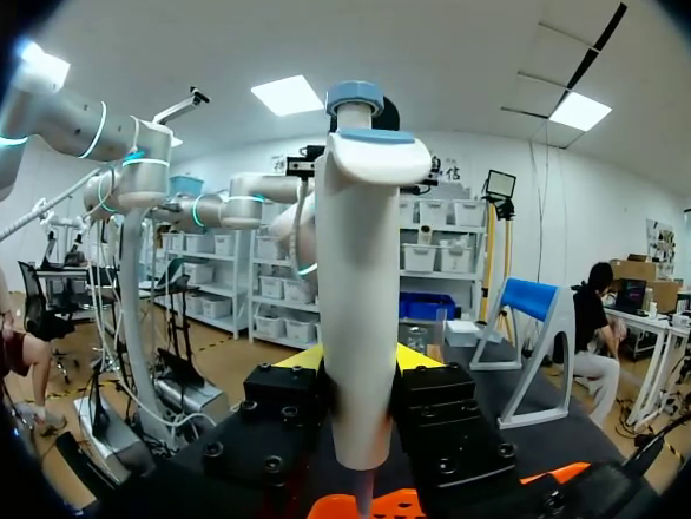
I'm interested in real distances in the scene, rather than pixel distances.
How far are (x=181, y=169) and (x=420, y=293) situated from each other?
4.640 metres

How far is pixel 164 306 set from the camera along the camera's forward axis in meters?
3.449

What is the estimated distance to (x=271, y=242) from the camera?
253.8 cm

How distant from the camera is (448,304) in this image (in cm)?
215.4

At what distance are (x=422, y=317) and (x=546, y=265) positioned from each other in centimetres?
171.1

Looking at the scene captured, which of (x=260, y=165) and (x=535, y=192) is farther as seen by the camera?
(x=260, y=165)

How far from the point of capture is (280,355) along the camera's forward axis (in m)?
2.365

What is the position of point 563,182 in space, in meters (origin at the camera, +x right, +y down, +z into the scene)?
(2.679, -0.952, 2.087)

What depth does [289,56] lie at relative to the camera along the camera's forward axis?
4.902 feet

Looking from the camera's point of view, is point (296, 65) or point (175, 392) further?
point (296, 65)

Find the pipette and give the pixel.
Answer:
(356,250)

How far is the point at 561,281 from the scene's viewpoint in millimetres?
2114

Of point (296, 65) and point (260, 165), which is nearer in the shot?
point (296, 65)

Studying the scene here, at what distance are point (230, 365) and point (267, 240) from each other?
4.357 ft

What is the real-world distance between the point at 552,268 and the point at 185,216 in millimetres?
3324

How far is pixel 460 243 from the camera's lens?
1889 millimetres

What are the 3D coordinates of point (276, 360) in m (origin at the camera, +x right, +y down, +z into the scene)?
(-0.687, 0.988, 2.246)

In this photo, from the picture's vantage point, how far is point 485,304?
1836 mm
